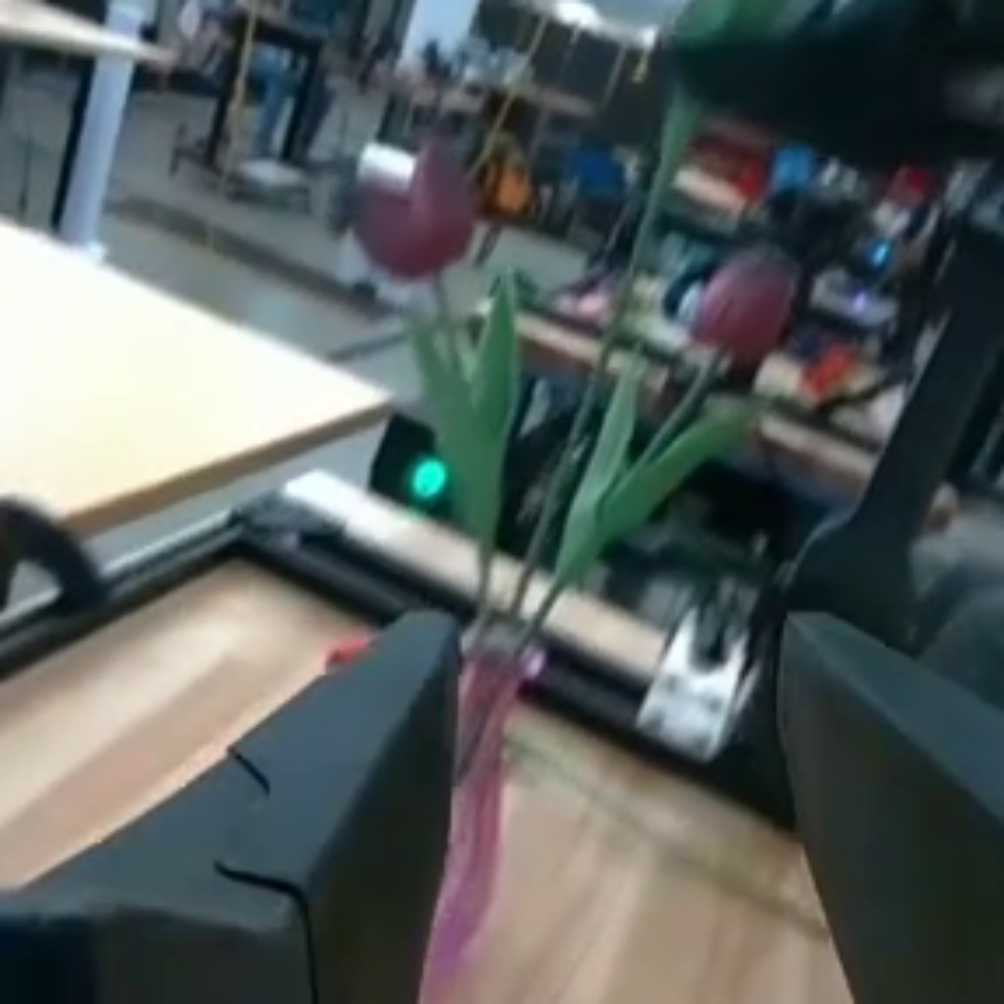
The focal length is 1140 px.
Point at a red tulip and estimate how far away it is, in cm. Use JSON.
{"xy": [418, 222], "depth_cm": 40.4}
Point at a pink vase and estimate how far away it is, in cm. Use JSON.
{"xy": [502, 662], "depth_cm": 45.1}
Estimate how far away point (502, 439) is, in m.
0.43
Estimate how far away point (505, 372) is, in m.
0.43
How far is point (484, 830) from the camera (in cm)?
47.3
